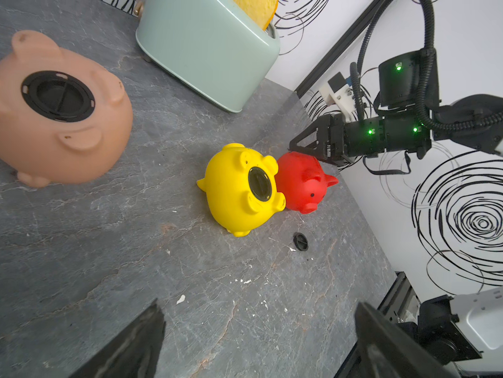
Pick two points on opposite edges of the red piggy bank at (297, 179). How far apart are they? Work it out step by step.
True size: about 11.1 cm
Endpoints: (277, 160), (320, 201)
Size in pixels = sqrt((320 - 277)^2 + (201 - 160)^2) = 59 px
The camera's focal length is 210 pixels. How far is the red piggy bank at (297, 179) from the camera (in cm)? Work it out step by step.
Depth = focal length * true size / size in pixels = 210 * 11.1 / 59 = 39.5 cm
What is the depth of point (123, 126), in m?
0.207
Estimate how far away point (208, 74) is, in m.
0.394
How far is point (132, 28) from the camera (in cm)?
41.1
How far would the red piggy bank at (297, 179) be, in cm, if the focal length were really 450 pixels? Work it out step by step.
Depth = focal length * true size / size in pixels = 450 * 11.1 / 59 = 84.7 cm
